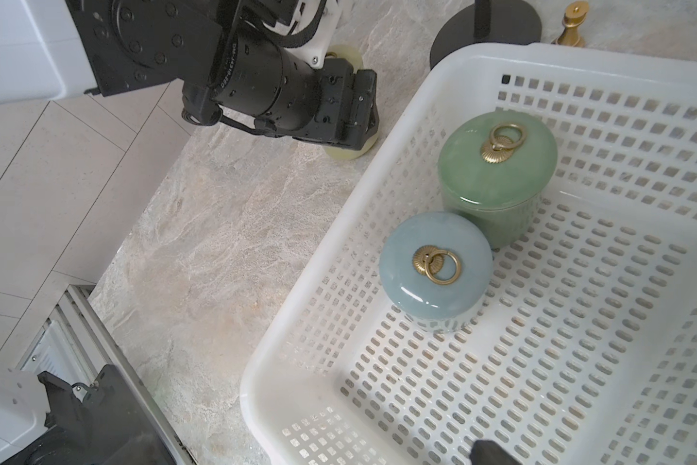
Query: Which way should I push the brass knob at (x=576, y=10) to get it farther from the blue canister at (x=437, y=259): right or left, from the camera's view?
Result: Right
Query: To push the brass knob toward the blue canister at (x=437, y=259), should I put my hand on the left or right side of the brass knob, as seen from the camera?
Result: Right
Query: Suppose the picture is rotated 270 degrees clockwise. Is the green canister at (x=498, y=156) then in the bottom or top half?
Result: Top
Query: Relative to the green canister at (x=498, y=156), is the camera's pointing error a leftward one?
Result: Yes
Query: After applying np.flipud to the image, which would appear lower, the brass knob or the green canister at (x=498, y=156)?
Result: The brass knob
